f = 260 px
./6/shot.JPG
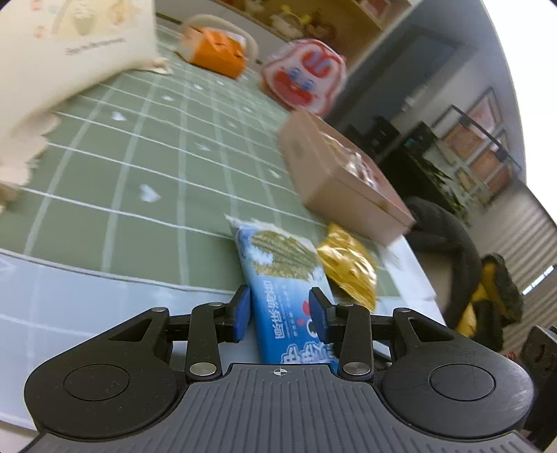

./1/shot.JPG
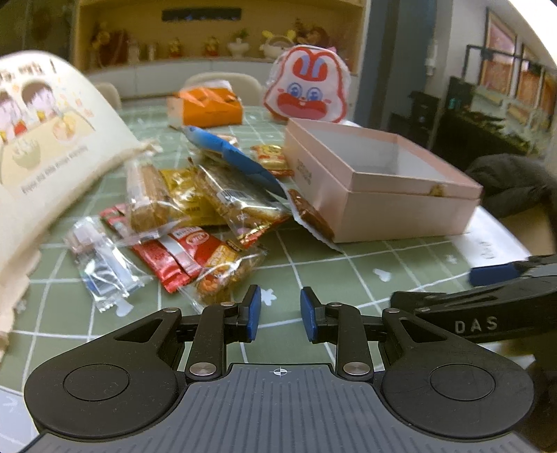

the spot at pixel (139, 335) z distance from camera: 7.4 centimetres
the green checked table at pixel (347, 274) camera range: 20.2 centimetres
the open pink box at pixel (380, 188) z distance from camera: 21.4 centimetres
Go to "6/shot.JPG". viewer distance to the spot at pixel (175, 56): 43.5 centimetres
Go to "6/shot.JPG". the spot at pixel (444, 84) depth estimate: 184.8 centimetres
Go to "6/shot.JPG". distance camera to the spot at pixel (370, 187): 31.8 centimetres
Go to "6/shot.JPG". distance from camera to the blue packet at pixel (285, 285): 16.0 centimetres
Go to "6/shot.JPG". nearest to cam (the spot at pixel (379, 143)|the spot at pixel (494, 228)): the spot at pixel (379, 143)
